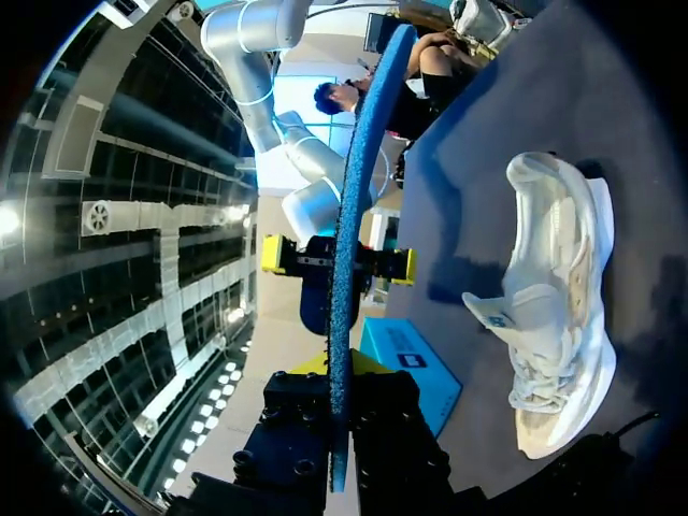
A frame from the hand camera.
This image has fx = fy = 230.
Guess how far the point at (339,105) is from the lens. About 117 cm from the camera.
Tell me if the point at (498,411) is beyond 9 cm from the camera. Answer yes or no. Yes
camera to the point at (180,214) distance pls Depth: 434 cm.
Estimate how far from the lens the point at (311,291) is. 25 cm, roughly.
